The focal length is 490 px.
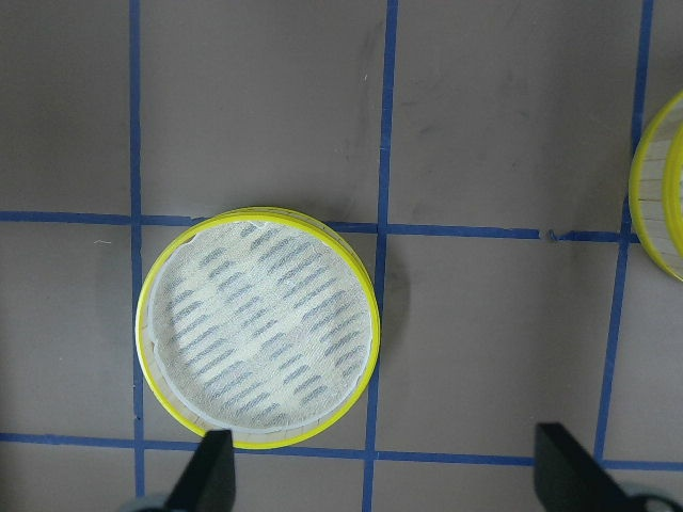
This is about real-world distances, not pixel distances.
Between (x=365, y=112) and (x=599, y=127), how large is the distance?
8.83 inches

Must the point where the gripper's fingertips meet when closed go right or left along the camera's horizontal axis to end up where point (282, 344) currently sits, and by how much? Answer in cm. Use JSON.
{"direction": "left", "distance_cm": 7.4}

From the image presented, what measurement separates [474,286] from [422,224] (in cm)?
8.2

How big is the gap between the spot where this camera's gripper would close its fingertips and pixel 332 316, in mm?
313

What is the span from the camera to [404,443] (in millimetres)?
518

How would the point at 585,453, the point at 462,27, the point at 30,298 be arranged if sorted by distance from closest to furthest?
the point at 585,453
the point at 462,27
the point at 30,298

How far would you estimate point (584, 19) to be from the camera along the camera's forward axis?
18.01 inches

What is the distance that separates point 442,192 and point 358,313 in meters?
0.143

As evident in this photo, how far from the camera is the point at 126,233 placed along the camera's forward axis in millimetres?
492

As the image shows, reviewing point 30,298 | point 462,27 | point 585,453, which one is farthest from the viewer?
point 30,298

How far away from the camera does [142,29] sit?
18.32 inches

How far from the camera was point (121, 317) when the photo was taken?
50.4 centimetres

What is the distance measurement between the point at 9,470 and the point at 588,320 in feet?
2.082

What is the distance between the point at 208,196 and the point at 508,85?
0.308m

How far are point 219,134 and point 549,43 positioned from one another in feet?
1.063

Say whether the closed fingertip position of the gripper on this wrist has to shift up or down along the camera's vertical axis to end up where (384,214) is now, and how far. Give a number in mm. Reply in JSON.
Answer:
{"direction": "up", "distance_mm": 97}

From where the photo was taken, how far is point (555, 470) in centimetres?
13.2

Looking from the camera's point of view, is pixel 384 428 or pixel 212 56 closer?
pixel 212 56

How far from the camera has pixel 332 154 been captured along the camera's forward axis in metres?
0.478

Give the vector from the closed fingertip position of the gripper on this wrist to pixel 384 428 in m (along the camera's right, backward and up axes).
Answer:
(0.028, -0.356, -0.124)

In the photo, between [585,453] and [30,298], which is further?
[30,298]

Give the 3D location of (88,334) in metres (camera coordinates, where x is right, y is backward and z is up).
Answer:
(-0.268, -0.507, -0.084)

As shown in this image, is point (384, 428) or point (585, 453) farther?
point (384, 428)

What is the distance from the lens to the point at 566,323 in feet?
1.631

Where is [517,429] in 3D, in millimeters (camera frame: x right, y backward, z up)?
(176, -514, -184)

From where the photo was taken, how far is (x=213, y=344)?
476 millimetres

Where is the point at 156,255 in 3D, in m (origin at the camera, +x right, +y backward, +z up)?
(-0.192, -0.495, -0.003)
